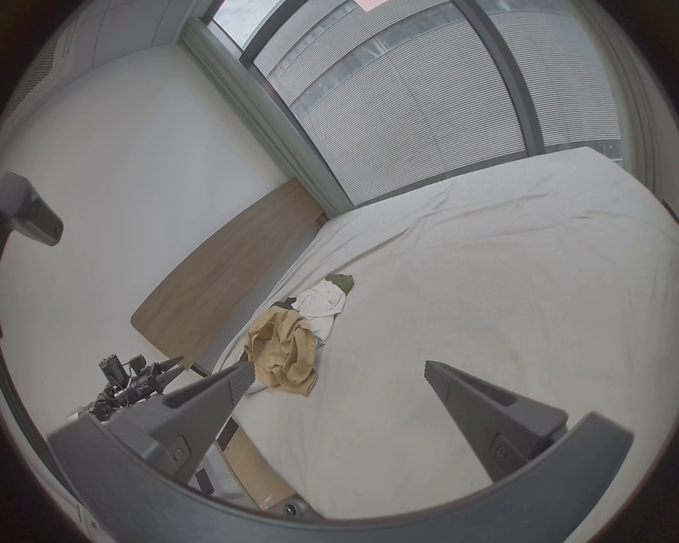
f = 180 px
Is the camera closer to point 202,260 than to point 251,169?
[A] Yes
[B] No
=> A
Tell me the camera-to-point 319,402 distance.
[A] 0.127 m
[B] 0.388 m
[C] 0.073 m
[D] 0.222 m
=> B
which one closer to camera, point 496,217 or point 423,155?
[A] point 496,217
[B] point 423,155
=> A
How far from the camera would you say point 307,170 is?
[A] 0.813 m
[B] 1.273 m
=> B
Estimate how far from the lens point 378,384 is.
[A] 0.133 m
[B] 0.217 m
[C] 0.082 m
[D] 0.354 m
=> D
